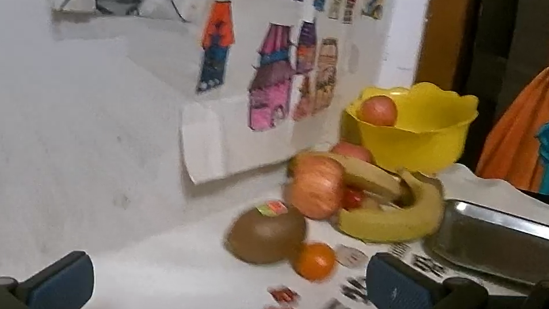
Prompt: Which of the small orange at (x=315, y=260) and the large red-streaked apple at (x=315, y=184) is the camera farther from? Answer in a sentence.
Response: In terms of distance to the camera, between the small orange at (x=315, y=260) and the large red-streaked apple at (x=315, y=184) the larger belongs to the large red-streaked apple.

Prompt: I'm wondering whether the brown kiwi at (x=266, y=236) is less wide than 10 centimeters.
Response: yes

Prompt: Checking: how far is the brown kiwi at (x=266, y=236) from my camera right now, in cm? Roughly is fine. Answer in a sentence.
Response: The z-distance from the camera to the brown kiwi at (x=266, y=236) is 33 centimeters.

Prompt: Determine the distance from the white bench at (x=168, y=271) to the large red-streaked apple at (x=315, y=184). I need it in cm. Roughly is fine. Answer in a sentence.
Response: The straight-line distance between the white bench at (x=168, y=271) and the large red-streaked apple at (x=315, y=184) is 19 centimeters.

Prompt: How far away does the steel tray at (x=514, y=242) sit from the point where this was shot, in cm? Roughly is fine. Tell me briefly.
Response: The depth of the steel tray at (x=514, y=242) is 44 centimeters.

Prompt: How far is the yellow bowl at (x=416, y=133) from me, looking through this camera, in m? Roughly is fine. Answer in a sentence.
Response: The yellow bowl at (x=416, y=133) has a depth from the camera of 0.56 meters.

